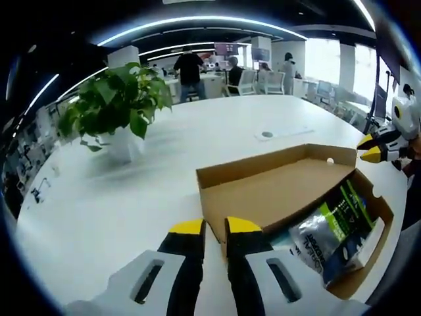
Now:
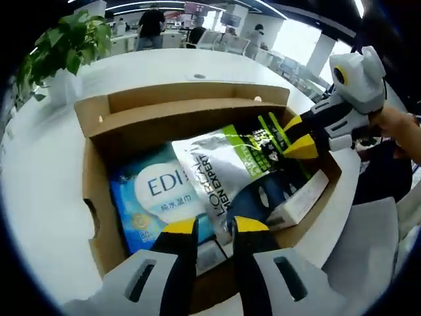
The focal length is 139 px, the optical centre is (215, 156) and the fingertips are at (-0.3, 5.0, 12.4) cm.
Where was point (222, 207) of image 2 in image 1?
[321, 267]
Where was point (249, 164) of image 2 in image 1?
[337, 232]
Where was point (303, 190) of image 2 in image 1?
[368, 239]
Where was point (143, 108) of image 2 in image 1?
[239, 182]
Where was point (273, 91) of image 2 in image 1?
[341, 151]
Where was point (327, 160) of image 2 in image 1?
[384, 208]
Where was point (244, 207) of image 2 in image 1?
[333, 263]
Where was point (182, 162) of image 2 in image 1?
[296, 242]
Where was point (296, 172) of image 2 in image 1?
[365, 228]
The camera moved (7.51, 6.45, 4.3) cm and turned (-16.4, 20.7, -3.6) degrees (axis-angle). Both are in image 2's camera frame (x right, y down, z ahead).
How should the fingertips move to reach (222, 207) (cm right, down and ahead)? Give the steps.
Same point in image 1: (321, 267)
Lens distortion: too large to triangulate
Estimated depth ~ 13.0 cm
Right of the camera ~ 0.7 cm
Down from the camera ~ 5.0 cm
From the fingertips = (right, down, depth) - fingertips = (0.7, 5.0, 13.0) - (-0.3, 5.0, 12.4) = (1.0, 0.0, 0.6) cm
Between the fingers? maybe
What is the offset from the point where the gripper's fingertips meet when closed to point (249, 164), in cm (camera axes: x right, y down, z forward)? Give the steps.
Same point in image 1: (337, 232)
Lens distortion: too large to triangulate
Estimated depth ~ 15.7 cm
Right of the camera = (x - centre x) * depth / focal length = (249 - 215) * 15.7 / 139 = 3.8 cm
Down from the camera = (y - centre y) * depth / focal length = (164 - 156) * 15.7 / 139 = 0.9 cm
From the fingertips = (right, down, depth) - fingertips = (3.8, 0.9, 15.7) - (-0.3, 5.0, 12.4) = (4.1, -4.1, 3.3) cm
Between the fingers? no
